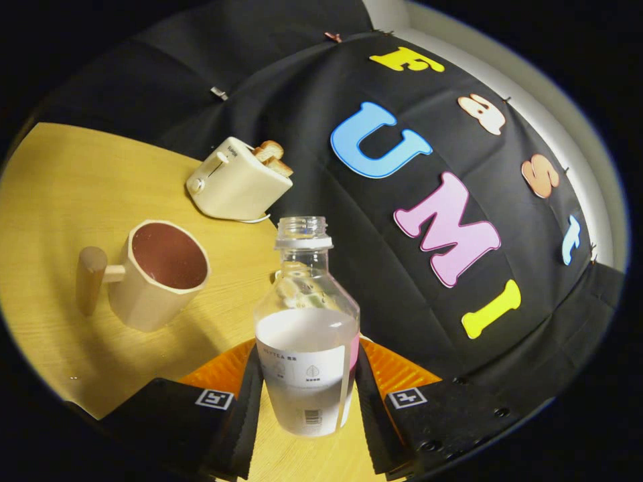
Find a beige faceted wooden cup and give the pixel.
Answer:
(156, 278)

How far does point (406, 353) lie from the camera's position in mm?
687

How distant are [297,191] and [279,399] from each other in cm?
72.8

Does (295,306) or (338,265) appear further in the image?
(338,265)

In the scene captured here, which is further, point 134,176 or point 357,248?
point 357,248

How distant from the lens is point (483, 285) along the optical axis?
2.042 ft

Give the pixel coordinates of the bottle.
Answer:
(307, 335)

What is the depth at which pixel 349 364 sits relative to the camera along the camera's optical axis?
0.10 m

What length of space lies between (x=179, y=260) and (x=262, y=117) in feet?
2.87

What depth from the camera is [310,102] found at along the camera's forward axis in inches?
28.67

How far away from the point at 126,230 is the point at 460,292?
90.6 cm

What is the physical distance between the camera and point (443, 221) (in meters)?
0.65

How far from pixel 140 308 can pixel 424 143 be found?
34.28 inches

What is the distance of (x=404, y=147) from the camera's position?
26.35 inches

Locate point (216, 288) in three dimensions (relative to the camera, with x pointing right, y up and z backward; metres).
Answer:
(-0.162, -0.083, -0.303)

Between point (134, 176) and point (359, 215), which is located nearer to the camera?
point (134, 176)

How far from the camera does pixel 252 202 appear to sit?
48.8cm

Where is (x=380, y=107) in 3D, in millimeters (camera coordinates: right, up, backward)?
(233, 594, -676)

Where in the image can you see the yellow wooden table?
(59, 187)

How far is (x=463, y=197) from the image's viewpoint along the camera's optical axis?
634mm
